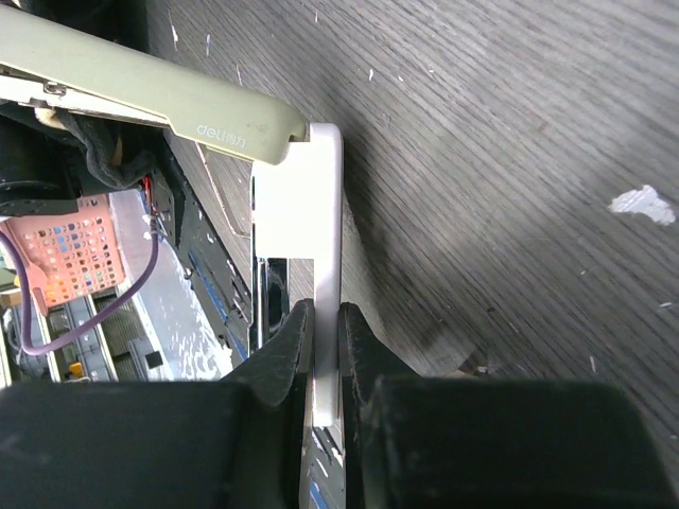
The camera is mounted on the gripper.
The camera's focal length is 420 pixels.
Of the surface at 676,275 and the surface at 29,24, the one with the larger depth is the surface at 29,24.
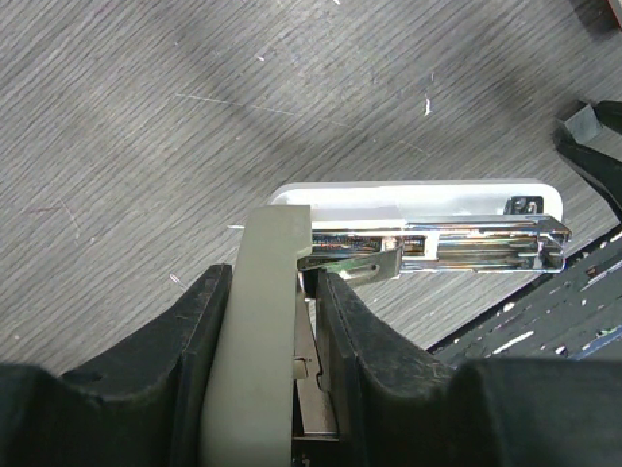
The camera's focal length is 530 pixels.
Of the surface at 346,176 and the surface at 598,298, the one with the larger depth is the surface at 598,298.
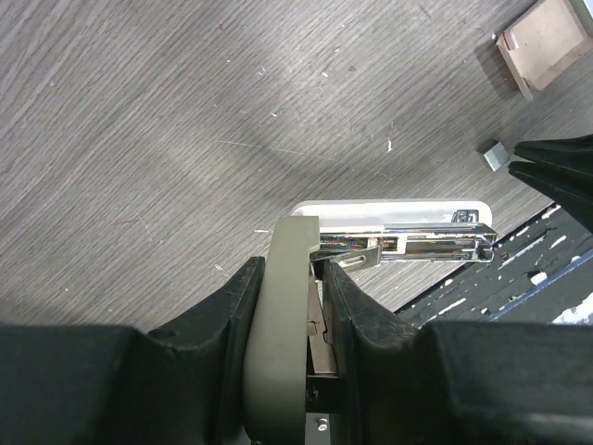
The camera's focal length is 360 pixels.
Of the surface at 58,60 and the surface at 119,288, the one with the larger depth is the surface at 119,288.
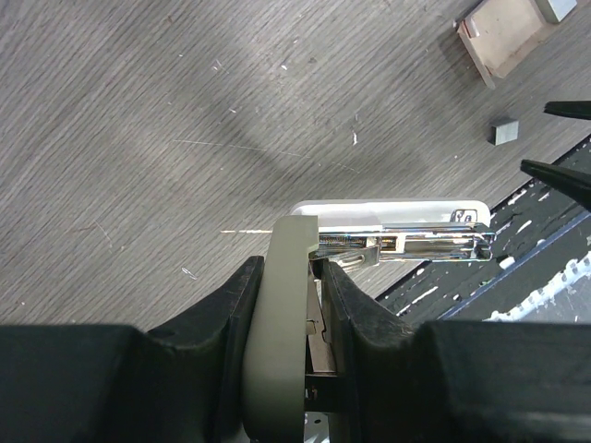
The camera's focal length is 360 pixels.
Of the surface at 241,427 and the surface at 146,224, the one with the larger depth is the surface at 146,224.
